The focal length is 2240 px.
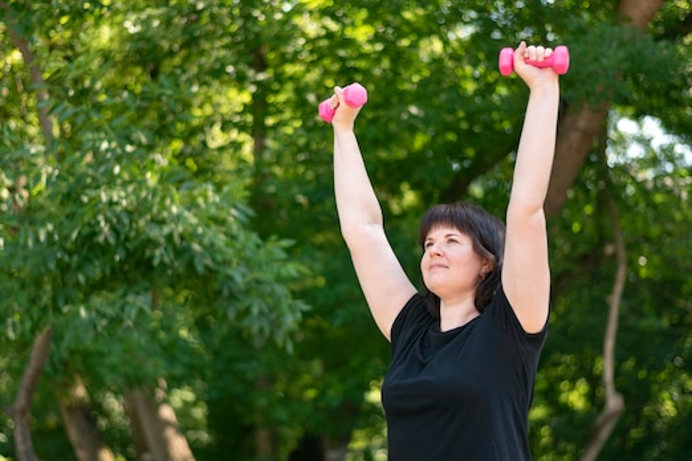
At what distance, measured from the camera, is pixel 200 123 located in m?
16.4

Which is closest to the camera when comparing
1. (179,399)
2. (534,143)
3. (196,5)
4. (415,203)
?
(534,143)

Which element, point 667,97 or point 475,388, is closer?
point 475,388

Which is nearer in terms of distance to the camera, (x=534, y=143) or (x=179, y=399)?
(x=534, y=143)

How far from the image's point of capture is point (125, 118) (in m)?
11.3

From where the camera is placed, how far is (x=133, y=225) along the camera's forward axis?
34.4 feet

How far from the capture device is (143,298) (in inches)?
413

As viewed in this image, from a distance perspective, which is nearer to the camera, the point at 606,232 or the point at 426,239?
the point at 426,239

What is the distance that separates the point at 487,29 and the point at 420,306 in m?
11.1

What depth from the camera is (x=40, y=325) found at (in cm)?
1082

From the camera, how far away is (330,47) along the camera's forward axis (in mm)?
16765

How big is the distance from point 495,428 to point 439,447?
0.11m

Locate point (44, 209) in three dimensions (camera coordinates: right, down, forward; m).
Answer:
(-1.42, -0.10, 10.55)

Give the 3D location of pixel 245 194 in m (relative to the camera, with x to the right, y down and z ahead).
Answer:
(-0.52, -0.19, 11.55)

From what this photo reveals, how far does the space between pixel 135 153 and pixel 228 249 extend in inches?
26.2

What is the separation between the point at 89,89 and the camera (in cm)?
1186

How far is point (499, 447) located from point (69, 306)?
692cm

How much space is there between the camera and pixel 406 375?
4087 millimetres

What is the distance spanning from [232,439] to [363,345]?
3.70 m

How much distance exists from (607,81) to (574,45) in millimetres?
306

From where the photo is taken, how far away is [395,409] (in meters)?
4.04

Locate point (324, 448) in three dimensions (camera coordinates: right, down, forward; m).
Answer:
(-0.21, 2.13, 21.88)

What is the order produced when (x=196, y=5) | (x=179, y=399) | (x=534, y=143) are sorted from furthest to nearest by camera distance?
1. (x=179, y=399)
2. (x=196, y=5)
3. (x=534, y=143)
